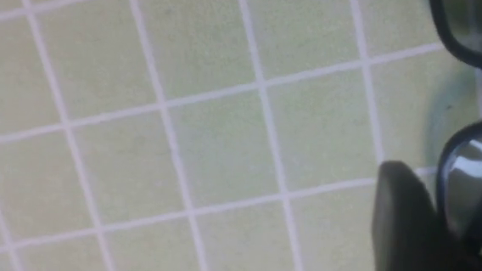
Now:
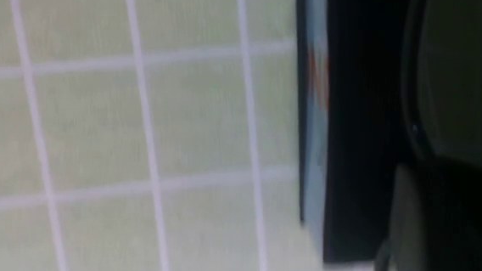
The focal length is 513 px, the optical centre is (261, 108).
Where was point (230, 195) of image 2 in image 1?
out of view
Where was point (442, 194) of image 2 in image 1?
on the gripper
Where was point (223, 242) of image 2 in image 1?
out of view
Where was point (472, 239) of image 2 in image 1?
on the gripper
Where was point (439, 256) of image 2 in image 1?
on the gripper
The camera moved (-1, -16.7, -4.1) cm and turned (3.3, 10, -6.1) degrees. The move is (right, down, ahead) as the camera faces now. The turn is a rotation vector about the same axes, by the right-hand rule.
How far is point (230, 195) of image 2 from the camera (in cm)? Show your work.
Same point in image 1: out of view, so can't triangulate
Depth ≈ 20.2 cm
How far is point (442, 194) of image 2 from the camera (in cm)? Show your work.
Same point in image 1: it moves with the camera, so can't triangulate
Depth ≈ 9.7 cm
